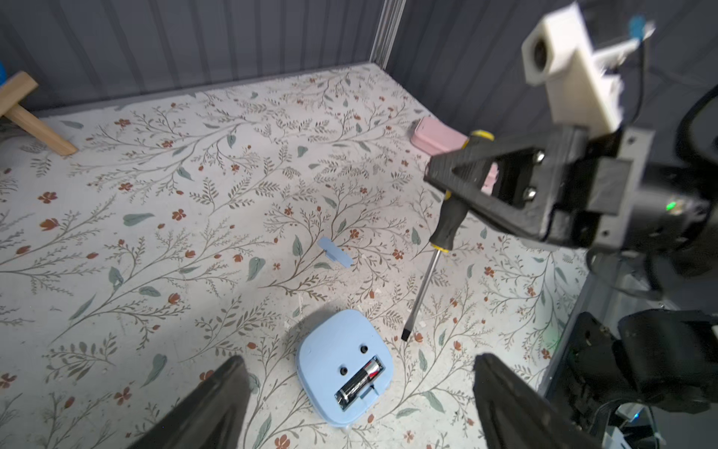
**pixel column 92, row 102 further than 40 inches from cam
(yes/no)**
No

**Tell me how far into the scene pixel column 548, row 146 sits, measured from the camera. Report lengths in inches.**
5.7 inches

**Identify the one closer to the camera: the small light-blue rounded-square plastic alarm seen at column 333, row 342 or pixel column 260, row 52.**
The small light-blue rounded-square plastic alarm seen at column 333, row 342

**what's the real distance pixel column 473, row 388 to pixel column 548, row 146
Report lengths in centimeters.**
13.0 centimeters

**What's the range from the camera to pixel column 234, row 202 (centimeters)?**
36.6 centimeters

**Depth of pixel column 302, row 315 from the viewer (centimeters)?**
30.8 centimeters

